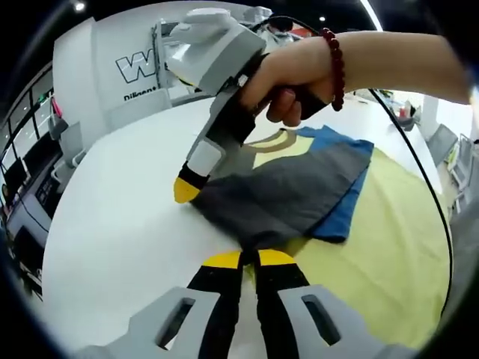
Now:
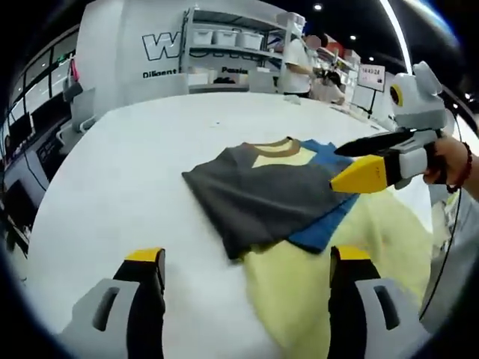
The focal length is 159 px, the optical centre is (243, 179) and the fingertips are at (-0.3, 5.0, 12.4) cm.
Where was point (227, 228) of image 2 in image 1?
[245, 234]
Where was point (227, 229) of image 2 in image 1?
[244, 235]
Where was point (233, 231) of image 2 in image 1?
[251, 236]
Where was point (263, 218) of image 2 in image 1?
[278, 218]
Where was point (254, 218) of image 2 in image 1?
[268, 220]
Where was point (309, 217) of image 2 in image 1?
[325, 205]
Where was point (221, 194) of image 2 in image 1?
[229, 201]
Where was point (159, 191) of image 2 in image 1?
[163, 212]
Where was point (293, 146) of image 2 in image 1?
[288, 137]
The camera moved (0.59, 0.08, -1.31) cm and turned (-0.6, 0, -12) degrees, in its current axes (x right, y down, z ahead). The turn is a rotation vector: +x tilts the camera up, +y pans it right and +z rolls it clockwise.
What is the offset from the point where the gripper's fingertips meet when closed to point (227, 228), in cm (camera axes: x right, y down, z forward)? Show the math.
Match in image 1: (245, 234)
Lens distortion: small
Without the rotation = (245, 234) rotated by (0.6, 0, 12) degrees = (234, 231)
Shift in x = 234 − 227 = 7 px, too small to triangulate
Depth by eye ≈ 15.8 cm
Right of the camera ≈ -1.6 cm
Down from the camera ≈ 5.1 cm
Offset = (right, down, depth) − fingertips = (-1.6, 5.1, 15.8) − (-0.3, 5.0, 12.4) = (-1.3, 0.1, 3.4) cm
Between the fingers? no
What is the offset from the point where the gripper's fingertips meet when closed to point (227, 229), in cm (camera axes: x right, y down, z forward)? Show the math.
Match in image 1: (244, 235)
Lens distortion: small
Without the rotation = (244, 235) rotated by (0.6, 0, 12) degrees = (233, 232)
Shift in x = 233 − 227 = 6 px, too small to triangulate
Depth by eye ≈ 15.8 cm
Right of the camera ≈ -1.7 cm
Down from the camera ≈ 5.1 cm
Offset = (right, down, depth) − fingertips = (-1.7, 5.1, 15.8) − (-0.3, 5.0, 12.4) = (-1.4, 0.1, 3.4) cm
Between the fingers? no
